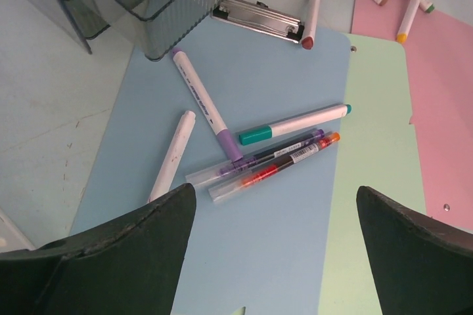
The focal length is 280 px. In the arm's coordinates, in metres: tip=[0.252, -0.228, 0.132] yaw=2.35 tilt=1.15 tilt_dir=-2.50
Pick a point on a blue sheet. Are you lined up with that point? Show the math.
Blue sheet: at (253, 264)
Spot straight below the gripper: (237, 208)
Error right in the picture ~ 0.016 m
Error up in the picture ~ -0.049 m
Picture right, in the arm's axes = (cos(yaw), sin(yaw)) = (cos(2.35), sin(2.35)) = (-0.703, 0.711)
Picture up, in the arm's axes = (-sin(yaw), cos(yaw)) = (-0.711, -0.703)
Move = error right * picture right + error up * picture up = 0.016 * (-0.703, 0.711) + (-0.049) * (-0.711, -0.703) = (0.024, 0.046) m
Goal = tip + move = (0.252, -0.228) + (0.024, 0.046) = (0.276, -0.182) m
Length of the move = sqrt(0.024**2 + 0.046**2) = 0.052 m
Lined up (within 0.02 m)? 0.052 >= 0.02, so no
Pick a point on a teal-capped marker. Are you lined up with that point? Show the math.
Teal-capped marker: at (267, 131)
Spot straight below the gripper: (237, 208)
Error right in the picture ~ 0.024 m
Error up in the picture ~ 0.072 m
Picture right, in the arm's axes = (cos(yaw), sin(yaw)) = (cos(2.35), sin(2.35)) = (-0.703, 0.711)
Picture up, in the arm's axes = (-sin(yaw), cos(yaw)) = (-0.711, -0.703)
Move = error right * picture right + error up * picture up = 0.024 * (-0.703, 0.711) + 0.072 * (-0.711, -0.703) = (-0.068, -0.034) m
Goal = tip + move = (0.252, -0.228) + (-0.068, -0.034) = (0.184, -0.262) m
Length of the move = sqrt((-0.068)**2 + (-0.034)**2) = 0.076 m
Lined up (within 0.02 m)? 0.076 >= 0.02, so no
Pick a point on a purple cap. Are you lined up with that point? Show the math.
Purple cap: at (224, 137)
Spot straight below the gripper: (237, 208)
Error right in the picture ~ -0.016 m
Error up in the picture ~ 0.064 m
Picture right, in the arm's axes = (cos(yaw), sin(yaw)) = (cos(2.35), sin(2.35)) = (-0.703, 0.711)
Picture up, in the arm's axes = (-sin(yaw), cos(yaw)) = (-0.711, -0.703)
Move = error right * picture right + error up * picture up = -0.016 * (-0.703, 0.711) + 0.064 * (-0.711, -0.703) = (-0.034, -0.056) m
Goal = tip + move = (0.252, -0.228) + (-0.034, -0.056) = (0.218, -0.284) m
Length of the move = sqrt((-0.034)**2 + (-0.056)**2) = 0.066 m
Lined up (within 0.02 m)? 0.066 >= 0.02, so no
